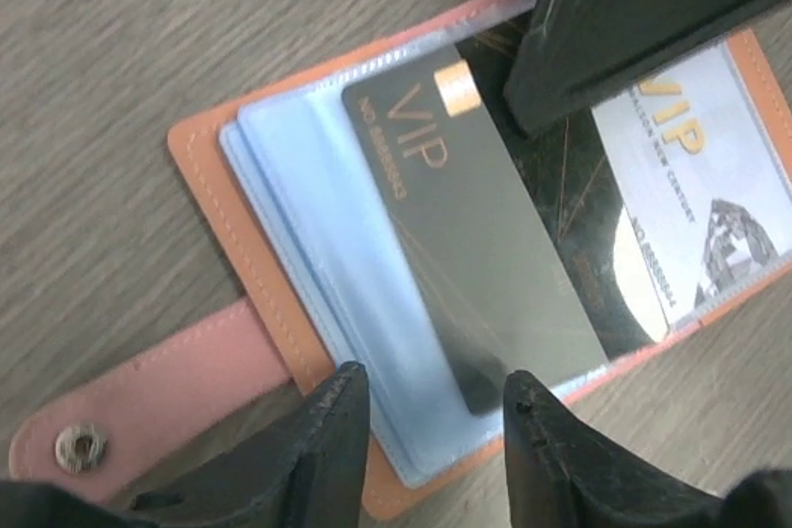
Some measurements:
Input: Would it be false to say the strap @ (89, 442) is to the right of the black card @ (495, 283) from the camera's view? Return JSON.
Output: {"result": "yes"}
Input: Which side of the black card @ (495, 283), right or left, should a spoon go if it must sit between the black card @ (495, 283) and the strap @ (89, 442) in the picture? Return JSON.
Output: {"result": "left"}
